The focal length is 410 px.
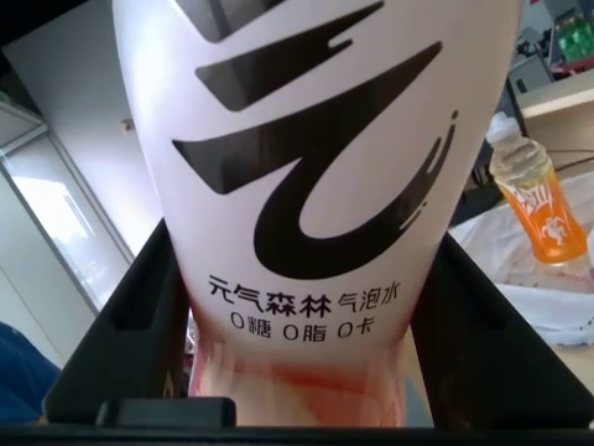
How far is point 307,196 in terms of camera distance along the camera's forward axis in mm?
65

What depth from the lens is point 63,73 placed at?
329.4 centimetres

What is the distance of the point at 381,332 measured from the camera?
88 mm

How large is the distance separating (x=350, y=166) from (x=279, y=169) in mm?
11

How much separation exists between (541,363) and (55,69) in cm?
407.5

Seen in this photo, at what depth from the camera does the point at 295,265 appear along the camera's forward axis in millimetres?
73

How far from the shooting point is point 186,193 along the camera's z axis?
0.069 meters

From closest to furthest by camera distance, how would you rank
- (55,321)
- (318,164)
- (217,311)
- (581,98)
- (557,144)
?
(318,164)
(217,311)
(581,98)
(557,144)
(55,321)

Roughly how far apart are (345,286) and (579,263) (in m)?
0.599

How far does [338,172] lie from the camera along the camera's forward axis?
0.207ft

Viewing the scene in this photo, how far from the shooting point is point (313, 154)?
0.200 feet

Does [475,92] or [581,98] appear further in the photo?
[581,98]

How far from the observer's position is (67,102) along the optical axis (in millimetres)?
3349

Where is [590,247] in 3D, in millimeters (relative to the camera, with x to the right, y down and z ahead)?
(343, 28, 497)

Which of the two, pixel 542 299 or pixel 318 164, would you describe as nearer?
pixel 318 164

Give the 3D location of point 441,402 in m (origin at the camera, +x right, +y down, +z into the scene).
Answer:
(0.030, 0.038, 0.088)

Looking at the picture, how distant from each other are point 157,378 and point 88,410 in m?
0.013

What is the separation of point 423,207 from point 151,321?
56 millimetres

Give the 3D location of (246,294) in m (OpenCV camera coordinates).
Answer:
(-0.010, 0.014, 0.078)

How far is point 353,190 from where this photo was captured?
0.065 meters

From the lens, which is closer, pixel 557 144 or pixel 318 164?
pixel 318 164

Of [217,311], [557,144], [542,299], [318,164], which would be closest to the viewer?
[318,164]
